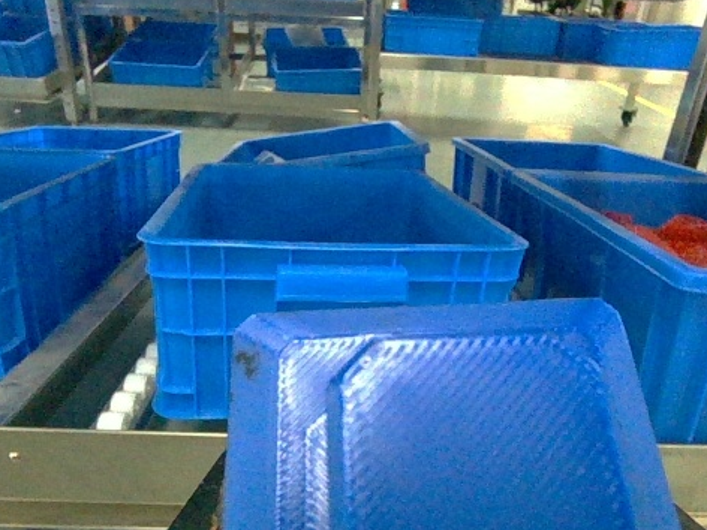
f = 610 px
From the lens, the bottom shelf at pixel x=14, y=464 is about 49.6 centimeters away.
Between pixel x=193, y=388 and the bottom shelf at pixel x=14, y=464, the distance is 16.0 centimeters.
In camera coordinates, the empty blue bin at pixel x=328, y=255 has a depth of 49.0 centimeters.
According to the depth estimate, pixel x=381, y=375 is 6.5 centimeters from the camera.
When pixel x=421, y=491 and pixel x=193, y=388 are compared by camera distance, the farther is pixel x=193, y=388.
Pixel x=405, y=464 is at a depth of 6.3 centimeters.
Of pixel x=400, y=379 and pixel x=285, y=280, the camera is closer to pixel x=400, y=379.
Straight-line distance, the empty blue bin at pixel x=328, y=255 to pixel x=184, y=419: 21.4 centimeters.
